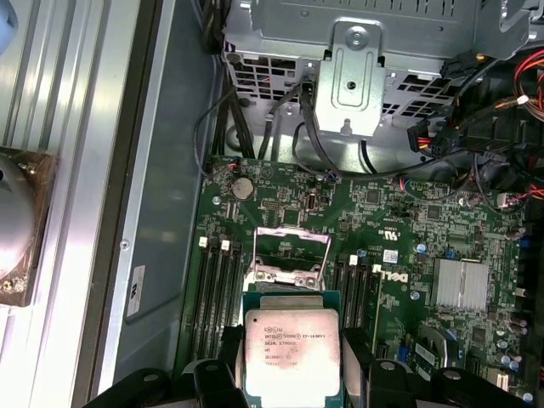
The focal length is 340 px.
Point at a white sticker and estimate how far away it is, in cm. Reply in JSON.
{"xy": [137, 286], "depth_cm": 20.9}
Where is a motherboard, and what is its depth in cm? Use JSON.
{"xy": [422, 269], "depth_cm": 31.0}
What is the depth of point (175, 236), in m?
0.271
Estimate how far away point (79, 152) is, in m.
0.342
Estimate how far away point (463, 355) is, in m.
0.301
